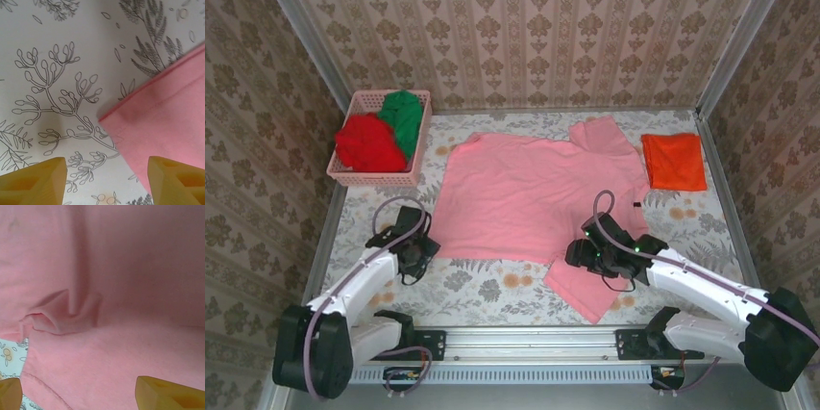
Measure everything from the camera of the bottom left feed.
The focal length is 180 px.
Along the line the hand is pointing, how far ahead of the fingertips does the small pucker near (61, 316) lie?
About 62 millimeters.
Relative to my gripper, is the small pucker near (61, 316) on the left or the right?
Left.
